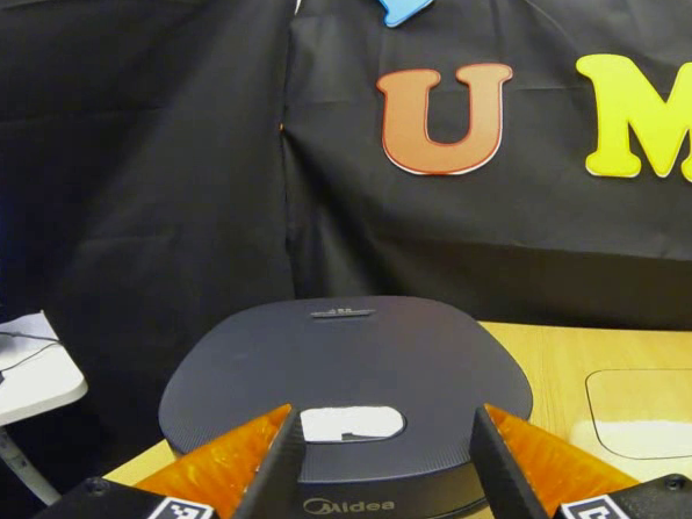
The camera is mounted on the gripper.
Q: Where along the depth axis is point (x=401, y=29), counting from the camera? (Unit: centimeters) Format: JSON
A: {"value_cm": 68.2}
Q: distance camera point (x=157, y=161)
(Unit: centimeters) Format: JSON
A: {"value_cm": 73.3}
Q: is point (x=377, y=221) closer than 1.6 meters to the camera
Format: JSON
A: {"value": true}
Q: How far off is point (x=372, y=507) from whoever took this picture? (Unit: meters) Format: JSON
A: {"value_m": 0.112}
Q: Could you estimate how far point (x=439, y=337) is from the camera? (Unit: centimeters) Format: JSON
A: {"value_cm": 20.6}
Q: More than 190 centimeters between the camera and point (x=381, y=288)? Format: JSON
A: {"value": false}
